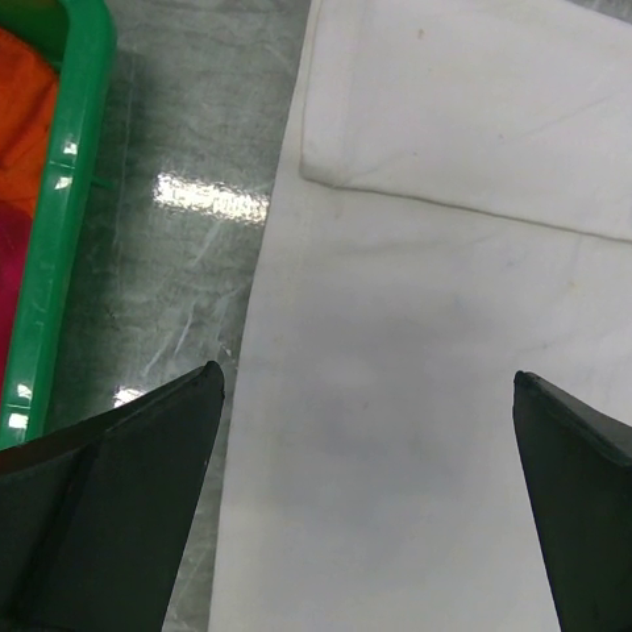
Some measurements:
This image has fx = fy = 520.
- If the end effector travels 17 centimetres straight along where it's pointed, does it stop short of the cloth at (x=12, y=92)?
(A) No (B) Yes
- A
- Along the gripper's forward direction, how far do the fingertips have left to the green crate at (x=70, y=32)?
(A) 4.4 centimetres (B) 9.3 centimetres (C) 2.1 centimetres (D) 19.6 centimetres
- B
- is the cloth at (x=12, y=92) more right than the gripper fingers
(A) Yes (B) No
- B
- Which way is the green crate from the gripper, left or right?
(A) left (B) right
- A
